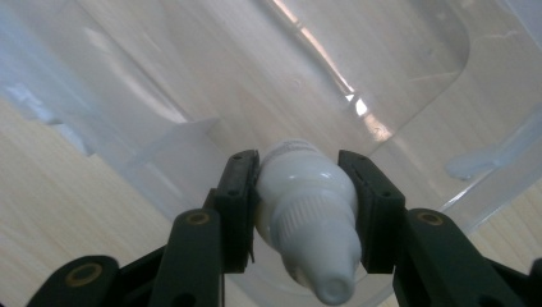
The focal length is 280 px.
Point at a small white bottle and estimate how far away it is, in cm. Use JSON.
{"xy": [307, 207], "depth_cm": 7.1}
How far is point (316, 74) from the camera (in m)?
0.19
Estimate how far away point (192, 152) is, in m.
0.20
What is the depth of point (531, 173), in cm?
21.1
